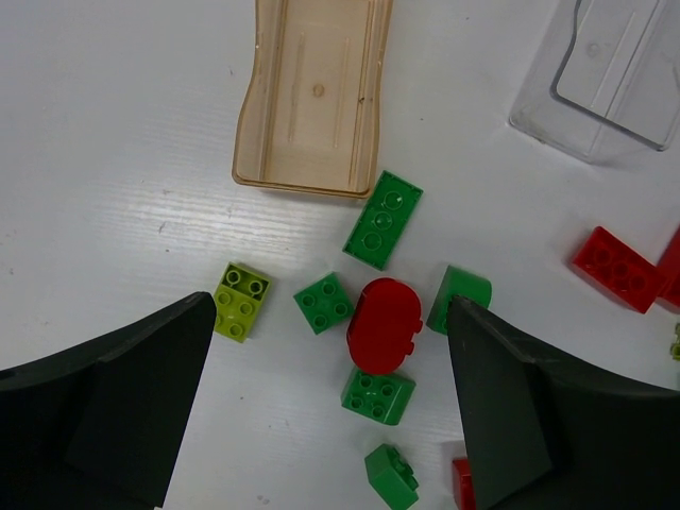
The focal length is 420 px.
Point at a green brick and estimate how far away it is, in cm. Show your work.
Position in the image: (388, 209)
Edges: (362, 261), (403, 180)
Span in pixels = √((403 − 362)² + (261 − 180)²) = 91 px
Actual span ≈ 6.3 cm
Depth = focal length × actual span / span in pixels = 420 × 6.3 / 91 = 29.1 cm
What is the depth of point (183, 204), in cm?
29.5
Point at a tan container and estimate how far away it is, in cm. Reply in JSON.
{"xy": [308, 137], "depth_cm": 29.7}
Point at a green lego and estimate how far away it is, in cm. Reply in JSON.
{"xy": [390, 473], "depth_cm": 27.8}
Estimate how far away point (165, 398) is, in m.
0.112
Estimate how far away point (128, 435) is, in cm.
9.4
